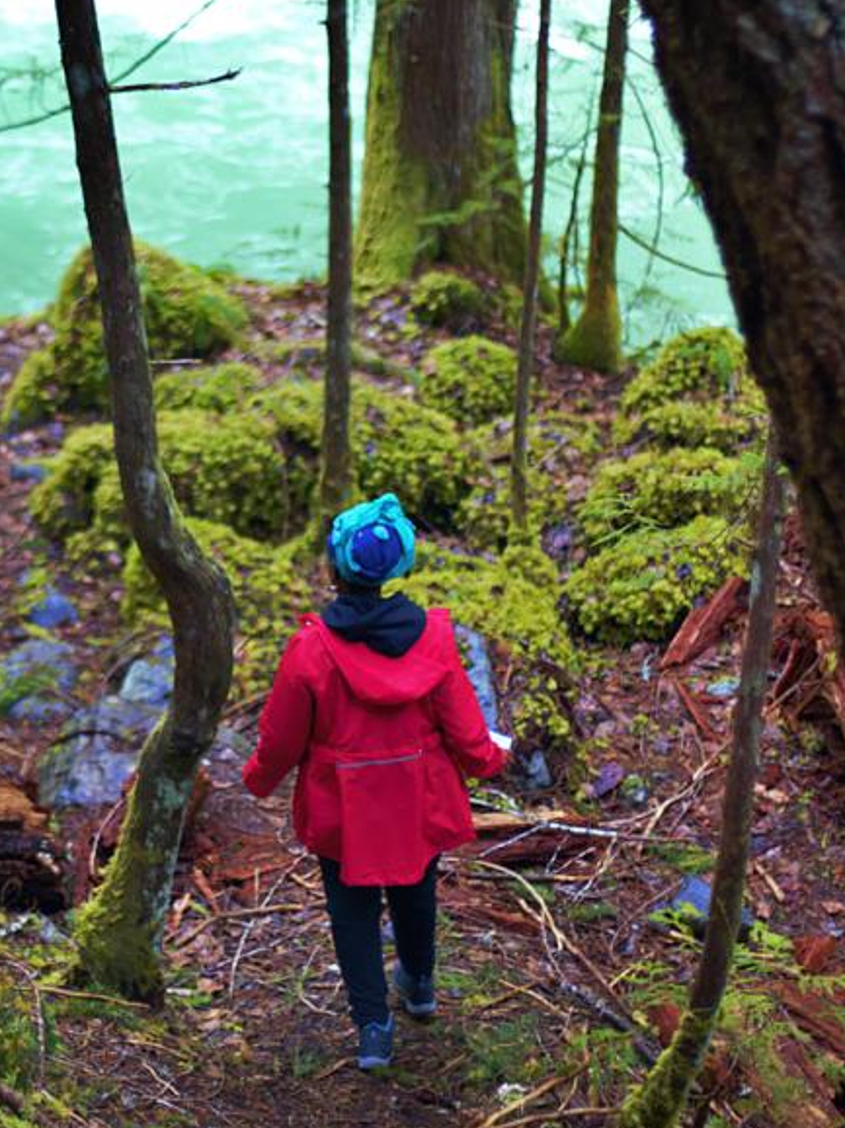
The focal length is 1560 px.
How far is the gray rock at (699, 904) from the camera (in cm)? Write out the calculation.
Endpoints: (661, 902), (751, 930)
Actual size ≈ 31.1 cm
Size in the image = √((751 − 661)² + (930 − 902)²) = 94 px
Depth = focal length × actual size ÷ size in the image = 1560 × 31.1 ÷ 94 = 516.1 cm
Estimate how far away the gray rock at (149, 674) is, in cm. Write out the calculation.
Endpoints: (163, 638), (140, 705)
Actual size ≈ 30.9 cm
Size in the image = √((163 − 140)² + (705 − 638)²) = 71 px
Depth = focal length × actual size ÷ size in the image = 1560 × 30.9 ÷ 71 = 678.9 cm
